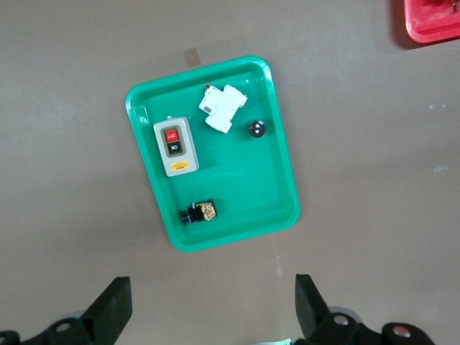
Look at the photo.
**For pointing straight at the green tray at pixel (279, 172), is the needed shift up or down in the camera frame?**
up

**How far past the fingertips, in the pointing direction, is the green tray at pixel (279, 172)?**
38.6 cm

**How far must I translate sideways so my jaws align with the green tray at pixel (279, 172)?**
10.3 cm to the right

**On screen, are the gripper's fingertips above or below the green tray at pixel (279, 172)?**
below

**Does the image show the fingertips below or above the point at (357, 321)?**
above

